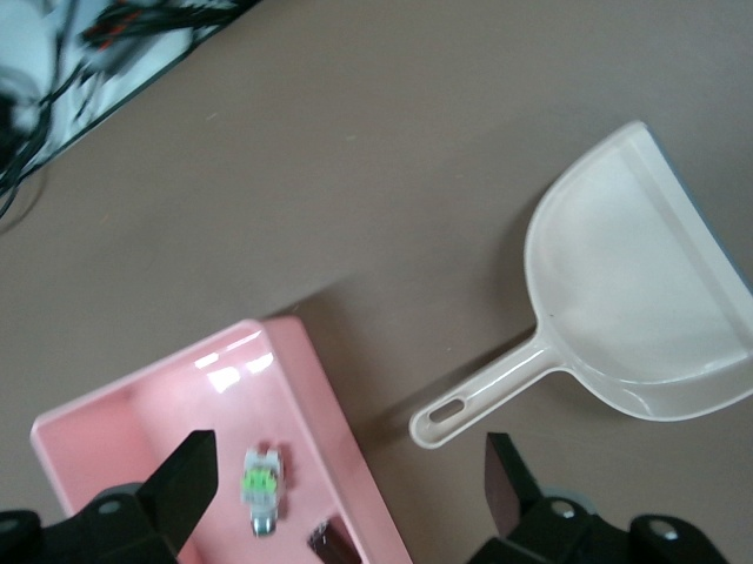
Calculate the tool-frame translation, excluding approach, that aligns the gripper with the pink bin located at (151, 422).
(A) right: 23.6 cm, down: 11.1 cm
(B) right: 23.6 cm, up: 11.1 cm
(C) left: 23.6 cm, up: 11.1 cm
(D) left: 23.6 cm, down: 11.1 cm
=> D
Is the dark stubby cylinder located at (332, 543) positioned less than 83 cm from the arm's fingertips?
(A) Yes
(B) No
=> A
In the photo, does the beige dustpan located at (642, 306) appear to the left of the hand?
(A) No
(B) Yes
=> A
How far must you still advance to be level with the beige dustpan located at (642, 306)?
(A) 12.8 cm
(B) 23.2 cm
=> B
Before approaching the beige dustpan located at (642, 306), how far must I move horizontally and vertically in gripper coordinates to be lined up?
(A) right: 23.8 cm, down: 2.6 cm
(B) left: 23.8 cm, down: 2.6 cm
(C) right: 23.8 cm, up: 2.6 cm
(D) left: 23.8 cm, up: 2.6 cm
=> C
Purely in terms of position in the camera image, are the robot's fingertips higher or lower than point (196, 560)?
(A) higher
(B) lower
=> A
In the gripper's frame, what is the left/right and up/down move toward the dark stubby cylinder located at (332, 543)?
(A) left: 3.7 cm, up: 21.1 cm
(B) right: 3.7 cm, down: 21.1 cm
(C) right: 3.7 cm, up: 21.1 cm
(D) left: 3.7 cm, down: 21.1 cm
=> D
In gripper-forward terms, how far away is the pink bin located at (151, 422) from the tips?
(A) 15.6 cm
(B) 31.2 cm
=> B
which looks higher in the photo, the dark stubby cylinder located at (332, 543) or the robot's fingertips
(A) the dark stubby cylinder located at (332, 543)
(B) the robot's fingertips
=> B
